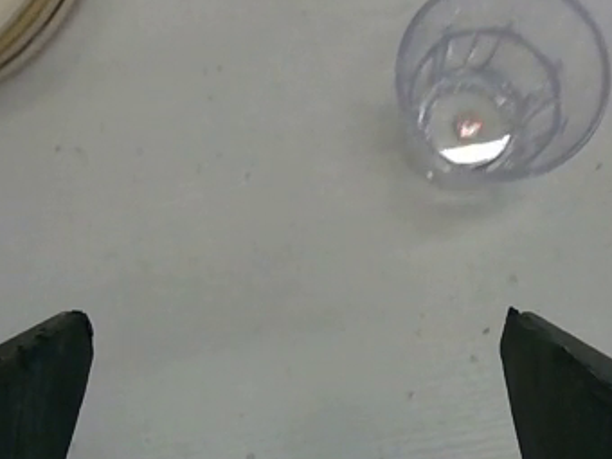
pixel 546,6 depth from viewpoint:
28.3 centimeters
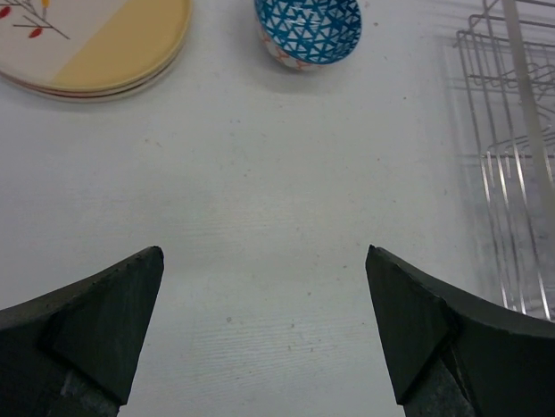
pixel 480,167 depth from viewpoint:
45.9 centimeters
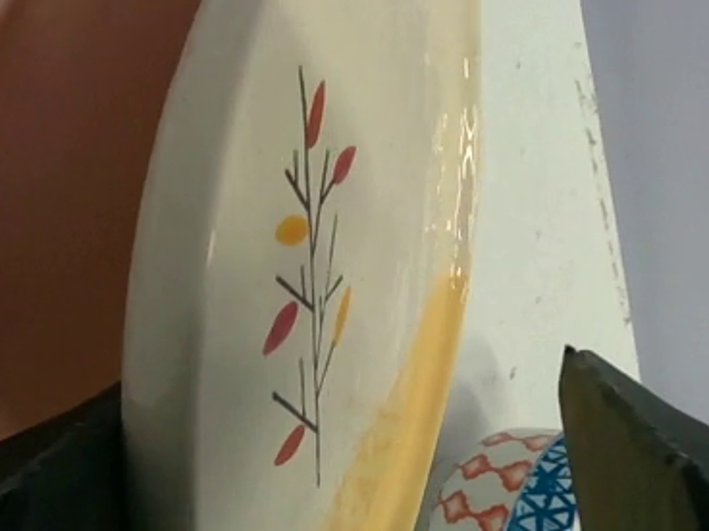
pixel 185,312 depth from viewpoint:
10.0 centimeters
